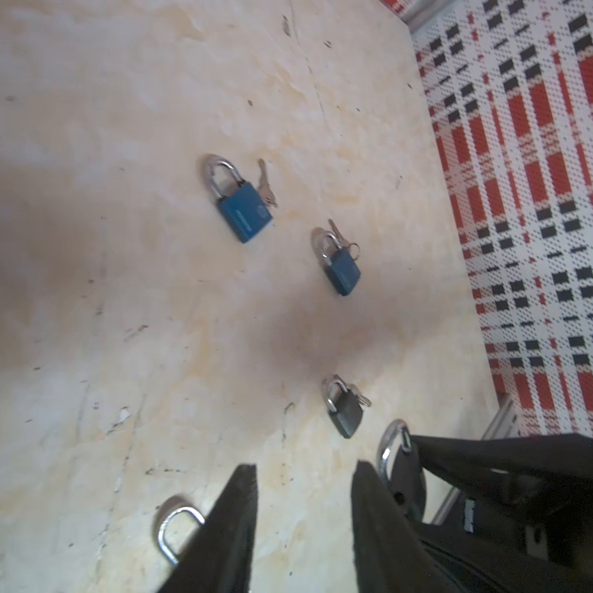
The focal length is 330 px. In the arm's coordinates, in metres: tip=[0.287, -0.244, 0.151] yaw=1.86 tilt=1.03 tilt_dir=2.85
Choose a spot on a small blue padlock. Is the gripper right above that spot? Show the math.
Small blue padlock: at (344, 273)
Where the gripper would land: (132, 453)
Error right in the image ≈ 0.175 m
Error up in the image ≈ 0.148 m
Image right, in the arm's axes = (cos(yaw), sin(yaw)) = (cos(1.86), sin(1.86)) = (-0.285, 0.958)
Image up, in the arm's axes = (-sin(yaw), cos(yaw)) = (-0.958, -0.285)
Move = error right × image right + error up × image up = 0.175 × (-0.285, 0.958) + 0.148 × (-0.958, -0.285) = (-0.192, 0.125) m
Target = tip + move = (0.287, -0.244) + (-0.192, 0.125) = (0.095, -0.119) m
Distance to move = √((-0.192)² + 0.125²) = 0.229 m
Lined up (within 0.02 m)? 0.229 ≥ 0.02, so no
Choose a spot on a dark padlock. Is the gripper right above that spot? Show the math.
Dark padlock: at (344, 398)
Where the gripper would land: (132, 453)
Error right in the image ≈ 0.181 m
Error up in the image ≈ 0.035 m
Image right, in the arm's axes = (cos(yaw), sin(yaw)) = (cos(1.86), sin(1.86)) = (-0.285, 0.958)
Image up, in the arm's axes = (-sin(yaw), cos(yaw)) = (-0.958, -0.285)
Move = error right × image right + error up × image up = 0.181 × (-0.285, 0.958) + 0.035 × (-0.958, -0.285) = (-0.085, 0.163) m
Target = tip + move = (0.287, -0.244) + (-0.085, 0.163) = (0.202, -0.081) m
Distance to move = √((-0.085)² + 0.163²) = 0.184 m
Lined up (within 0.02 m)? 0.184 ≥ 0.02, so no
